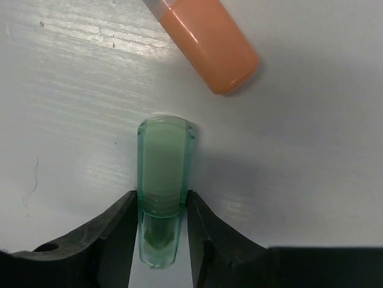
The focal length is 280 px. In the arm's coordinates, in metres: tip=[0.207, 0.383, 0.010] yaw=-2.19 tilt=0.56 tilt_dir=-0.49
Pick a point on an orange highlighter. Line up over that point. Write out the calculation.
Orange highlighter: at (201, 35)
Going straight down, the gripper lands at: (161, 198)
Offset right in the image ≈ 0.019 m
Offset up in the image ≈ 0.079 m
Image right, in the arm's axes = (cos(yaw), sin(yaw)) = (cos(-2.19), sin(-2.19)) = (-0.580, -0.814)
Image up, in the arm's axes = (-sin(yaw), cos(yaw)) = (0.814, -0.580)
Move = offset right * image right + offset up * image up = 0.019 * (-0.580, -0.814) + 0.079 * (0.814, -0.580) = (0.053, -0.061) m
Goal = tip + move = (0.207, 0.383) + (0.053, -0.061) = (0.260, 0.322) m
Length of the move = sqrt(0.053^2 + (-0.061)^2) = 0.081 m
Lined up to begin with (within 0.02 m)? 0.081 >= 0.02, so no
